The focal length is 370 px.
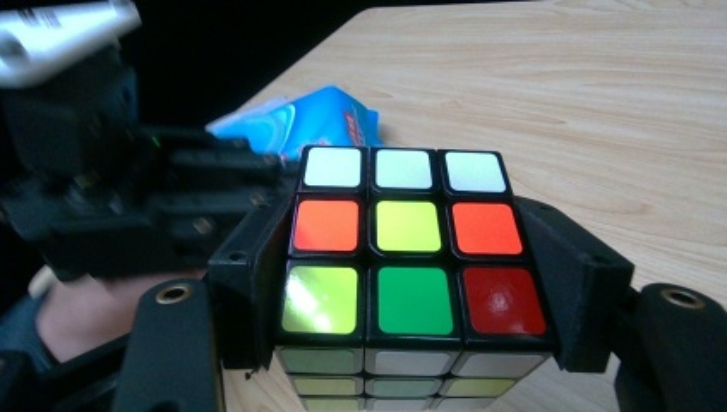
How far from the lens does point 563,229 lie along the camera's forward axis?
78 mm

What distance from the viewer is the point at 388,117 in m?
0.371

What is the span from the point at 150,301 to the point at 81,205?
9.6 cm

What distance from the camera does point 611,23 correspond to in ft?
1.102

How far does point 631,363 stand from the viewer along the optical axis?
6.3cm

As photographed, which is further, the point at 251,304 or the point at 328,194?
the point at 328,194

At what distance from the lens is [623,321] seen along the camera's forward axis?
0.214 feet

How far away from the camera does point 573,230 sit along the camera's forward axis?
0.078m

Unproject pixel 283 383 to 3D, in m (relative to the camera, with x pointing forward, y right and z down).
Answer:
(0.222, -0.047, 0.106)

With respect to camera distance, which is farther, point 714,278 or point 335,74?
point 335,74

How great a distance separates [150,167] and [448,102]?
0.272 metres

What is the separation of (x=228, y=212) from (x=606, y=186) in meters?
0.220

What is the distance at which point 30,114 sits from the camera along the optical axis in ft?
0.366

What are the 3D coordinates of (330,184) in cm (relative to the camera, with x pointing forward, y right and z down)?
(9.6, -0.8, -0.6)

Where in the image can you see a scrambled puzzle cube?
(403, 236)

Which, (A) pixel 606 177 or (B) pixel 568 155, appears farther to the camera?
(B) pixel 568 155

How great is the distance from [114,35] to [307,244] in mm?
111

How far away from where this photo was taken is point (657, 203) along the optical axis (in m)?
0.209
